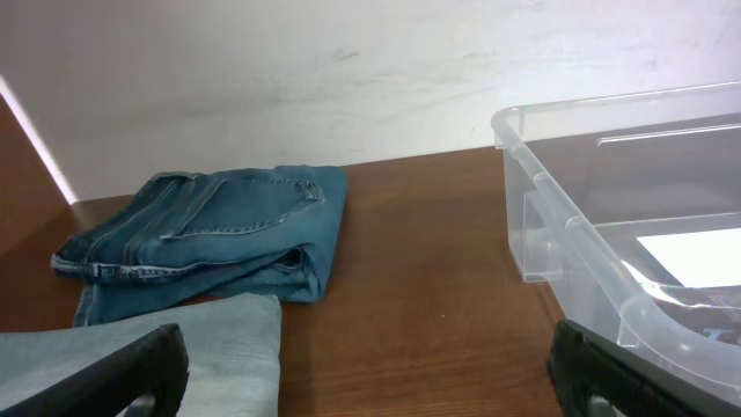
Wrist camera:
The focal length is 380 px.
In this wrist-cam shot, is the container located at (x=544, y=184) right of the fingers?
Yes
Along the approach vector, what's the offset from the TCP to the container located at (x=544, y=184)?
0.143 m or so.
